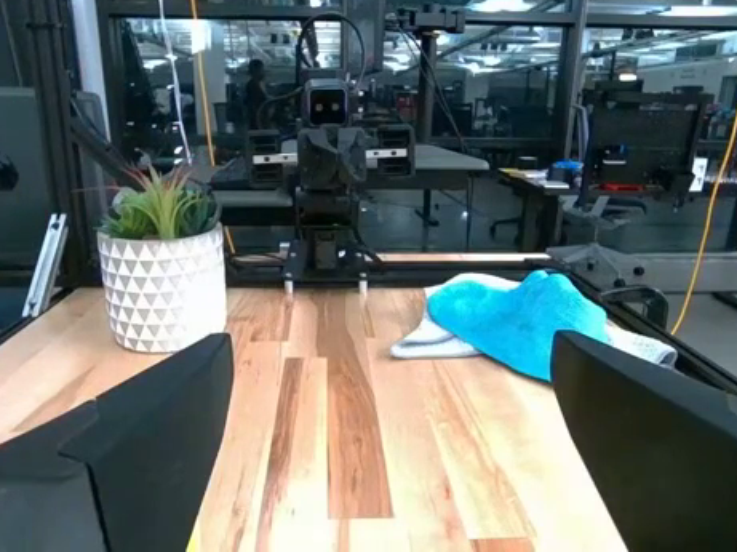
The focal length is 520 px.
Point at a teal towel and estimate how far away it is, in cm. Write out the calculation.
Pixel: (507, 320)
Edges: (494, 359), (546, 272)
Apparent size = sqrt((546 - 494)^2 + (359 - 272)^2) = 101 px
Physical size ≈ 10.2 cm
Distance from the camera = focal length * physical size / apparent size = 520 * 10.2 / 101 = 52.5 cm
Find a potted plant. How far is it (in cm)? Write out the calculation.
Pixel: (159, 234)
Edges: (101, 264), (222, 255)
Apparent size = sqrt((222 - 101)^2 + (264 - 255)^2) = 121 px
Physical size ≈ 11.9 cm
Distance from the camera = focal length * physical size / apparent size = 520 * 11.9 / 121 = 51.1 cm
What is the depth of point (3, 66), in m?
2.453
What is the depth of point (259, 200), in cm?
107.8
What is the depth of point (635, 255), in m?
3.517
